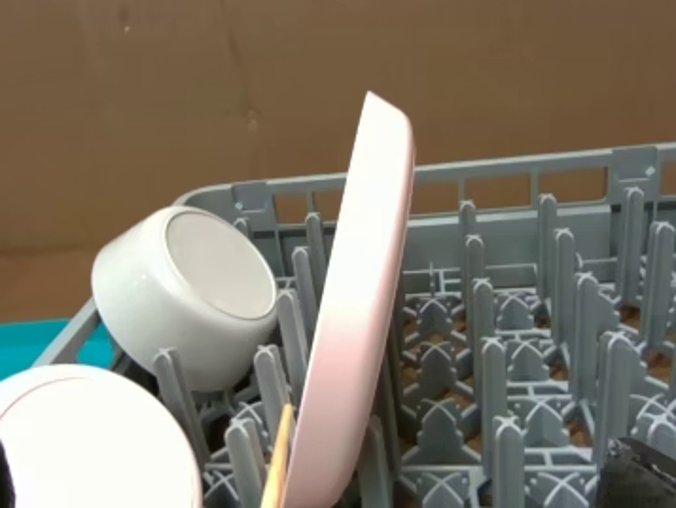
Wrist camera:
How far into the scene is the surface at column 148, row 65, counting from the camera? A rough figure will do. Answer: About 0.58 m from the camera.
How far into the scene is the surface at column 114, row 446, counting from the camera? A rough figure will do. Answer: About 0.24 m from the camera.
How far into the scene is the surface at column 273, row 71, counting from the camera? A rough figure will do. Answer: About 0.57 m from the camera.
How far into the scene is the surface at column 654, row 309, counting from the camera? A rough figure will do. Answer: About 0.38 m from the camera.
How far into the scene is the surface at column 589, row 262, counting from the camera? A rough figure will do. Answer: About 0.46 m from the camera.
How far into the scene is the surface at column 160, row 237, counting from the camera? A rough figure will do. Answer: About 0.33 m from the camera.
